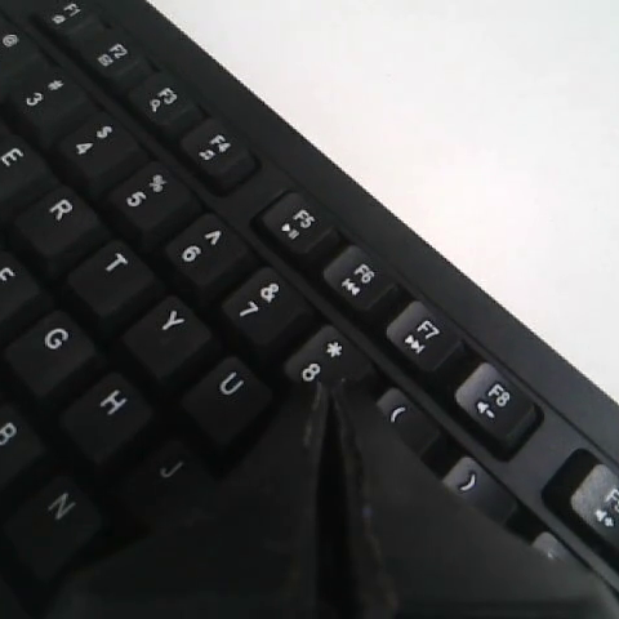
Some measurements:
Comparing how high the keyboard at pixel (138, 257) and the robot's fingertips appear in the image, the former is higher.
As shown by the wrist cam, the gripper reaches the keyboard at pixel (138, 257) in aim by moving up.
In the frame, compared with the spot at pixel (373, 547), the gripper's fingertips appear higher.
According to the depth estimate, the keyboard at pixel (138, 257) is 6 in from the camera.
